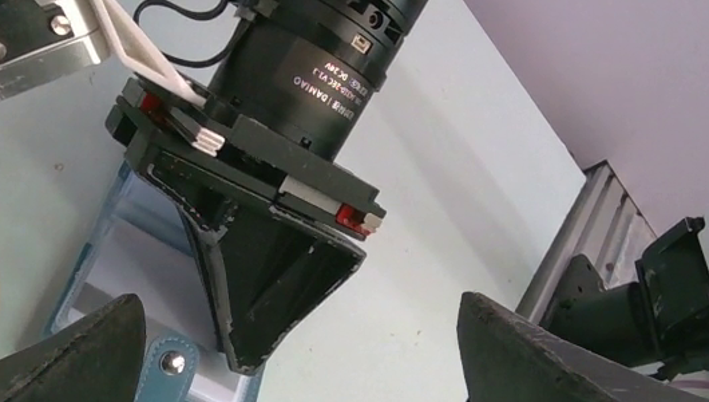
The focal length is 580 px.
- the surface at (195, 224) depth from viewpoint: 19.5 centimetres
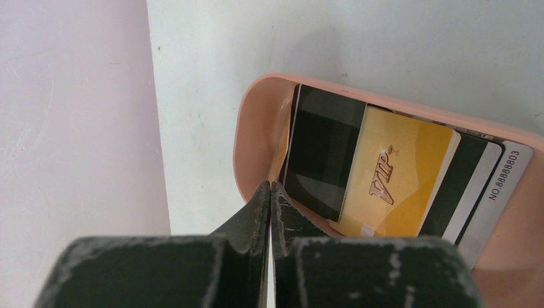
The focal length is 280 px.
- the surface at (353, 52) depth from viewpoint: 17.9 centimetres
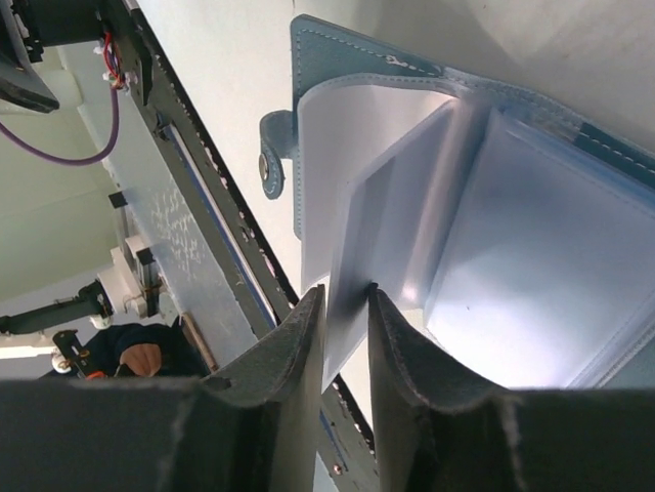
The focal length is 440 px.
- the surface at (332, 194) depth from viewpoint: 17.4 centimetres
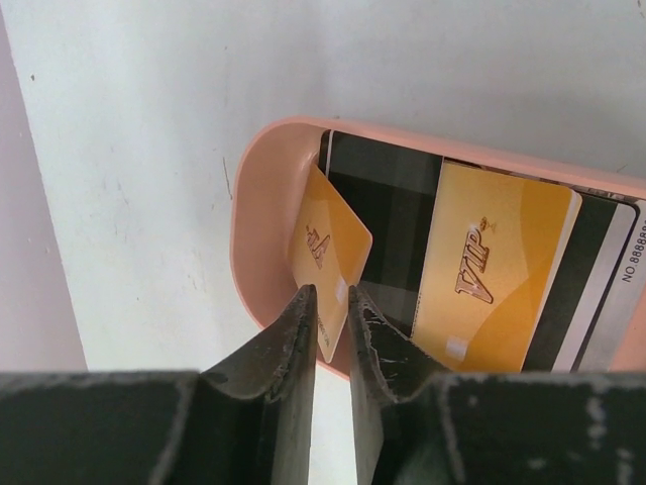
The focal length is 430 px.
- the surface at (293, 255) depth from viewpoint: 20.4 centimetres
